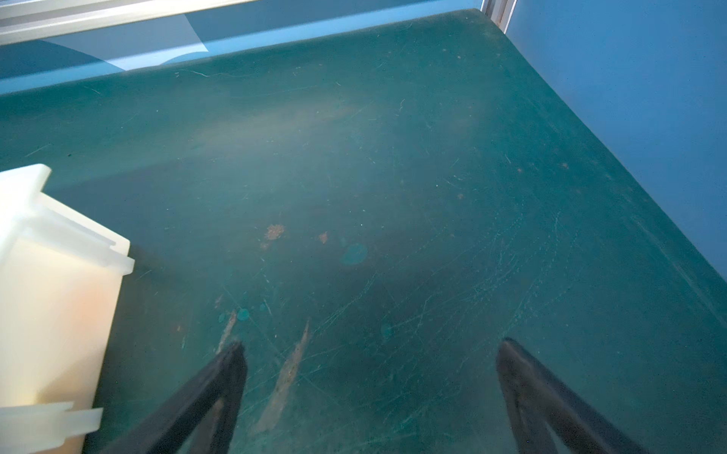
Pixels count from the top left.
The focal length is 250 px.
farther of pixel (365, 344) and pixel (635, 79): Pixel (635, 79).
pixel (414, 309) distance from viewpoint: 175 mm.
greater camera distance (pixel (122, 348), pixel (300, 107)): Pixel (300, 107).
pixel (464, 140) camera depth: 253 mm.
